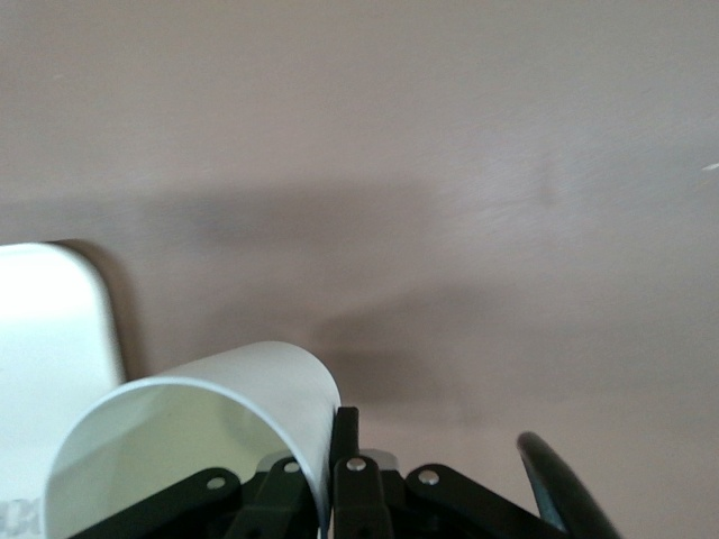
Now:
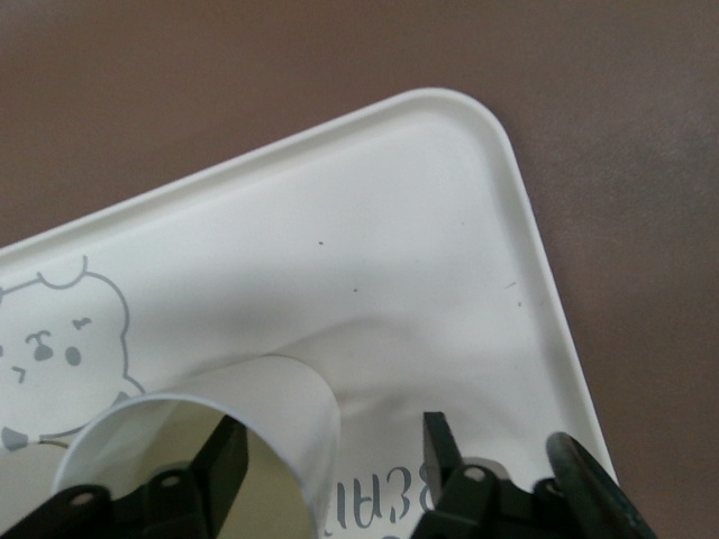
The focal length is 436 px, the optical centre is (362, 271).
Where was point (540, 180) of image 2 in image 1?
[134, 320]
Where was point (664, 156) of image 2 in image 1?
[219, 325]
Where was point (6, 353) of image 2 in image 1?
out of view
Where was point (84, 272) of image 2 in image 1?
out of view
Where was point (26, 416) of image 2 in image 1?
out of view
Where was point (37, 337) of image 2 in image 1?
out of view
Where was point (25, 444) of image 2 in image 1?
out of view
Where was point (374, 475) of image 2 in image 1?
out of view
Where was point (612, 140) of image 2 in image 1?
[186, 304]
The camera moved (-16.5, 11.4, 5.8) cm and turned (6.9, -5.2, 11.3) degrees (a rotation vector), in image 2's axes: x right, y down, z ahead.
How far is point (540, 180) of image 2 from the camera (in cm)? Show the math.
Match in image 1: (134, 320)
Lens distortion: small
Corrected for the turn = (134, 320) rotated by (-6.9, 5.2, -11.3) degrees = (195, 410)
Shift in x = 195 - 540 = -345 px
Pixels from centre = 195 - 362 = -167 px
Depth = (focal length · move right - pixels from centre · move ahead) / shift = (436 · (-16.5) - (-167) · 5.8) / (-345) = (-7194 - (-968.6)) / (-345) = -6225.4 / (-345) = 18.0 cm
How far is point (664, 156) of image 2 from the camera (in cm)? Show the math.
Match in image 1: (219, 325)
Lens distortion: small
Corrected for the turn = (219, 325) rotated by (-6.9, 5.2, -11.3) degrees = (277, 401)
Shift in x = 277 - 664 = -387 px
Pixels from centre = 277 - 362 = -85 px
Depth = (focal length · move right - pixels from centre · move ahead) / shift = (436 · (-16.5) - (-85) · 5.8) / (-387) = (-7194 - (-493)) / (-387) = -6701 / (-387) = 17.3 cm
